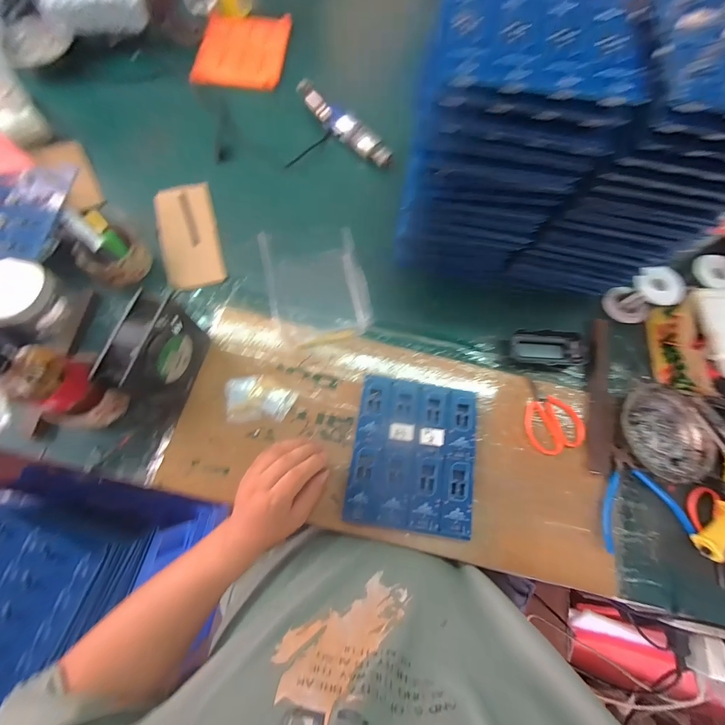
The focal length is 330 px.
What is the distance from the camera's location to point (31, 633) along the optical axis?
1.487 ft

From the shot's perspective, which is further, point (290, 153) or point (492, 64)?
point (290, 153)

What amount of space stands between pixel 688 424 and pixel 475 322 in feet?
1.053

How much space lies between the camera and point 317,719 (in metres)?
0.213

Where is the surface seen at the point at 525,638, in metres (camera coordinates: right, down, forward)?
(0.147, 0.249, 0.298)

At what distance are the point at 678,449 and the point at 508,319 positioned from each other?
0.283 meters

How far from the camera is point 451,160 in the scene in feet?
1.098

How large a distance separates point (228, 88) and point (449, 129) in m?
0.570

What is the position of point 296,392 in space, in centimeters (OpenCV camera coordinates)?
(-9.4, 4.3, 47.0)

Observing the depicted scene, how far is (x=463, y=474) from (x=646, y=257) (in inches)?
15.00

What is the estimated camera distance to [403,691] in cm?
25.0

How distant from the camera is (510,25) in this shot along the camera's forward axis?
0.919 ft

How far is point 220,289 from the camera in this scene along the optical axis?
20.25 inches

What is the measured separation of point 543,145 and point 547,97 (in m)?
0.045

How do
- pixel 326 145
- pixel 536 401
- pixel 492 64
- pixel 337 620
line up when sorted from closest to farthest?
pixel 492 64 < pixel 337 620 < pixel 536 401 < pixel 326 145

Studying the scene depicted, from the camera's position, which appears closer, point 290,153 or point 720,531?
point 720,531

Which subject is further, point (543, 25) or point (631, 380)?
point (631, 380)

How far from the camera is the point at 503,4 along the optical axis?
0.287m

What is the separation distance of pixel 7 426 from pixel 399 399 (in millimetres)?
516

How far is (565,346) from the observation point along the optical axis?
1.655 ft

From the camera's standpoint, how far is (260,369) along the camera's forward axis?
0.480 metres

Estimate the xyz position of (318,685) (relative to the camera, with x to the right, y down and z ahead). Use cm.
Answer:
(-3.1, 23.1, 23.7)

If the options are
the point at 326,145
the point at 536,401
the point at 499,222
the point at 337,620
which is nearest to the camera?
the point at 337,620
